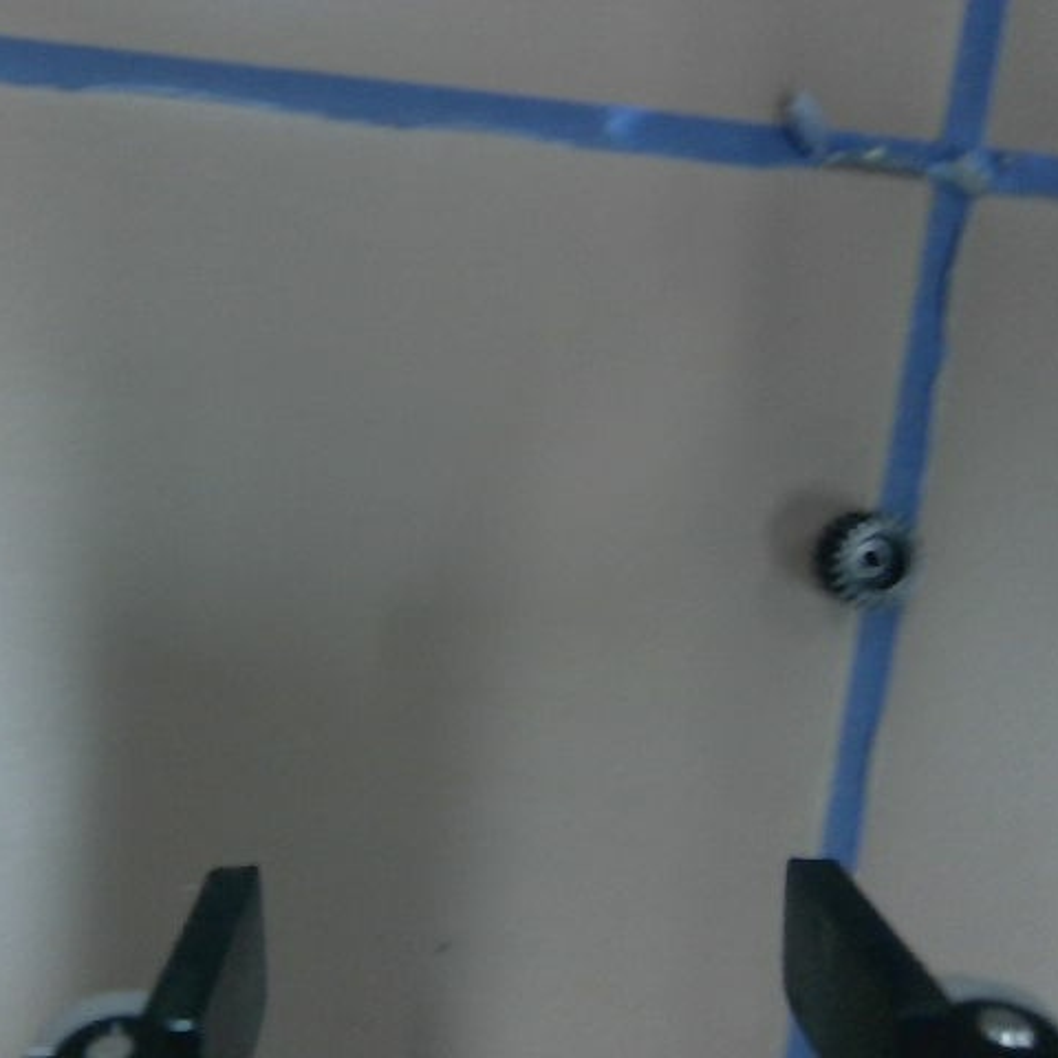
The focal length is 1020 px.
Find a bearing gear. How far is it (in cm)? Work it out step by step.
Location: (865, 554)
Edges: (812, 556), (913, 556)
Apparent size = 913 − 812 = 101 px
True size ≈ 2.4 cm
Distance = focal length × true size ÷ apparent size = 1020 × 2.4 ÷ 101 = 24.2 cm
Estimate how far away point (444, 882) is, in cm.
24.9
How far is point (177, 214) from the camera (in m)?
0.23
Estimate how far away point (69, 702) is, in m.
0.24
